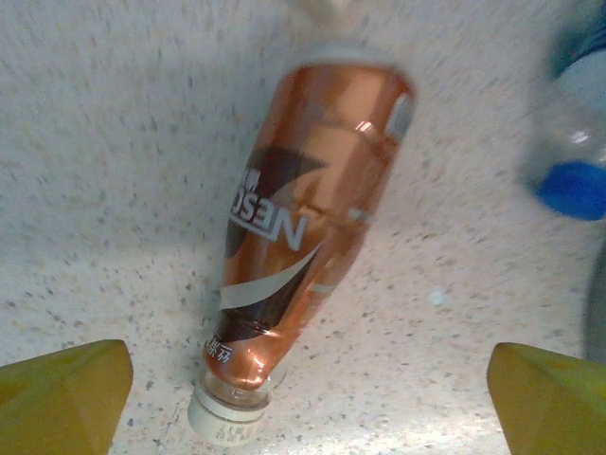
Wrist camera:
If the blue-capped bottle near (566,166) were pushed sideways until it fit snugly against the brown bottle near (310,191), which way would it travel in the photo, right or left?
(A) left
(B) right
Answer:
(A) left
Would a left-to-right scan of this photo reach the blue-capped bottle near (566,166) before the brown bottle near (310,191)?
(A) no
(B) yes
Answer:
(A) no
